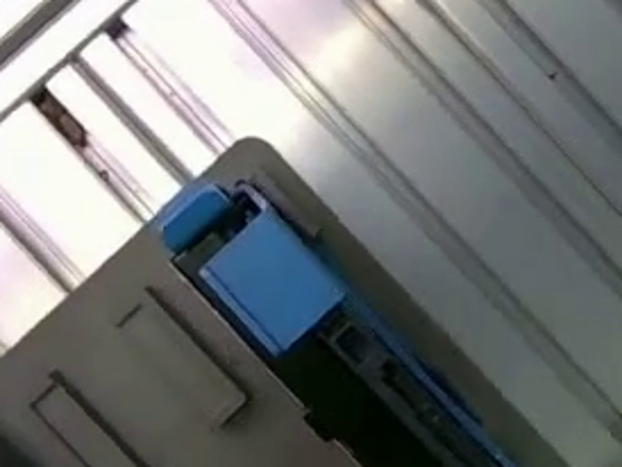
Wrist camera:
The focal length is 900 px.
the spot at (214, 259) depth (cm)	20.0
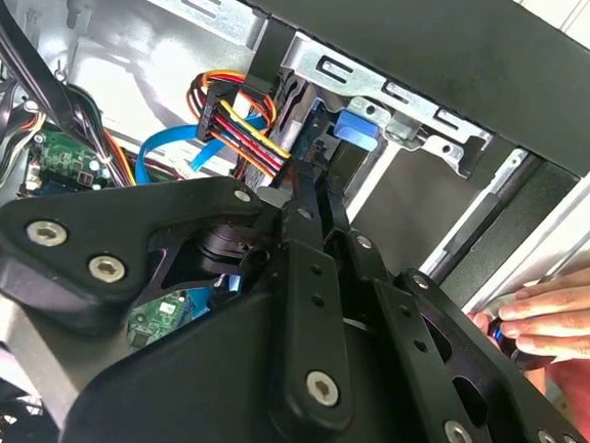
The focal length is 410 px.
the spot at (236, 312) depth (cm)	8.0
